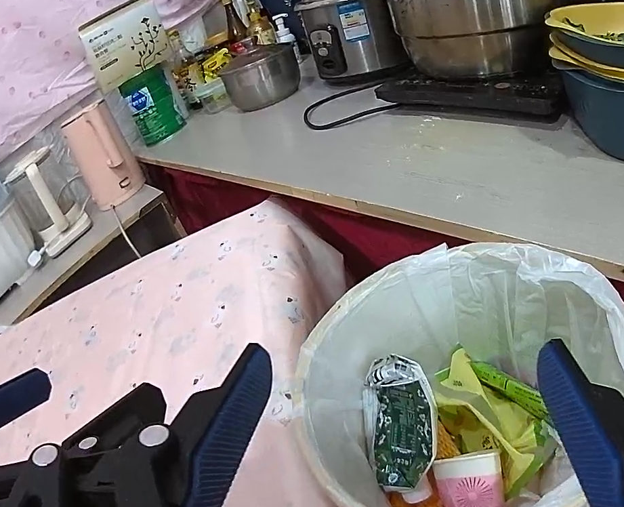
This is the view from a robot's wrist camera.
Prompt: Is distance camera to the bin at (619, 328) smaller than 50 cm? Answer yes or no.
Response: yes

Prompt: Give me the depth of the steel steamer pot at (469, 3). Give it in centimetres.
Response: I'd say 42.7 cm.

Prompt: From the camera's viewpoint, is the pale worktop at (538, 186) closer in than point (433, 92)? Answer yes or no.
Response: yes

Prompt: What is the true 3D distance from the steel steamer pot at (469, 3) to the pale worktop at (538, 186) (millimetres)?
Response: About 258 mm.

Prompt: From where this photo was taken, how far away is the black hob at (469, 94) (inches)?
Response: Depth: 19.3 in.

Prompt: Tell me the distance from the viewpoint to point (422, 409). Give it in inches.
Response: Close to 12.8 in.

